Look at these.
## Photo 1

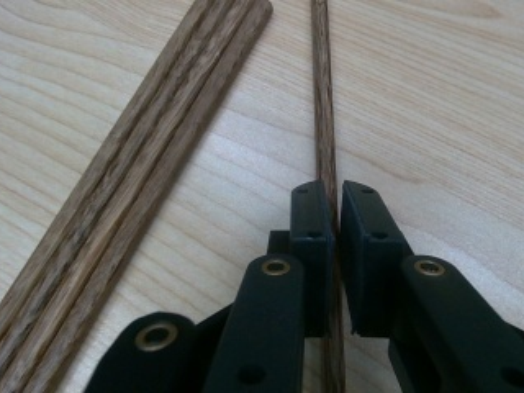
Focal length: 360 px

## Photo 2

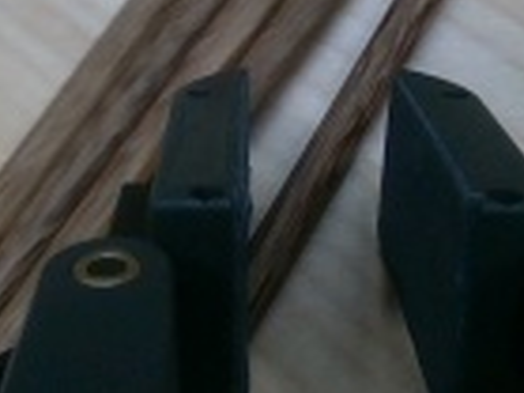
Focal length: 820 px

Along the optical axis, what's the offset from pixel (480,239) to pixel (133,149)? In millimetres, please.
39mm.
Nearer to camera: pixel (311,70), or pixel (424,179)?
Pixel (424,179).
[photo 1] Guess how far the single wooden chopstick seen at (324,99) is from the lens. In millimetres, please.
131mm.
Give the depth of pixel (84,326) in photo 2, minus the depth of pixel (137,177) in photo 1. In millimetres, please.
-52mm.
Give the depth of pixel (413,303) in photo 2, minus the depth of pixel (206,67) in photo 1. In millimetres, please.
-39mm.
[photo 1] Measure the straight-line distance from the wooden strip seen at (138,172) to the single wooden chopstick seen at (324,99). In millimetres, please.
70mm.
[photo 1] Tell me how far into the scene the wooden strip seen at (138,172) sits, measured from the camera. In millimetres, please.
117mm.
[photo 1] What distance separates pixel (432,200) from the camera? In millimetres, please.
115mm.
